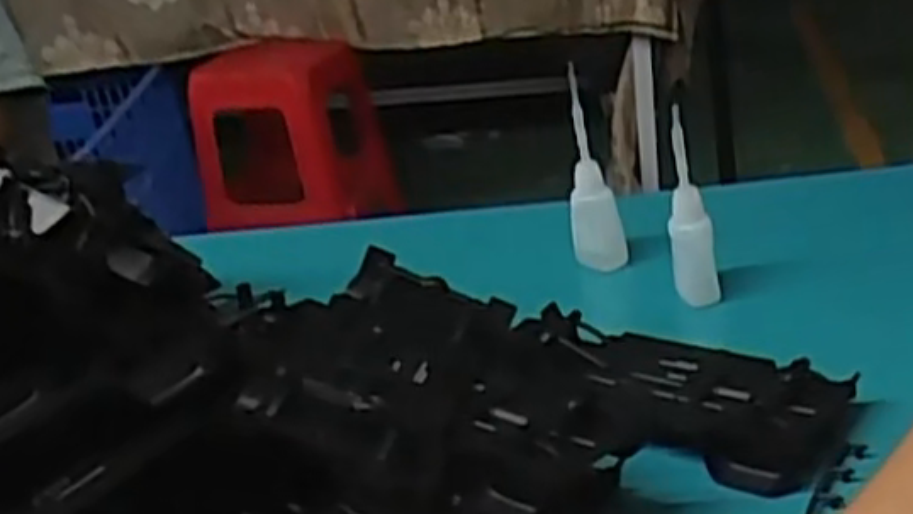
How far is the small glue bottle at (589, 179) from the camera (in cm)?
67.6
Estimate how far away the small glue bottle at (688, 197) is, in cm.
62.9
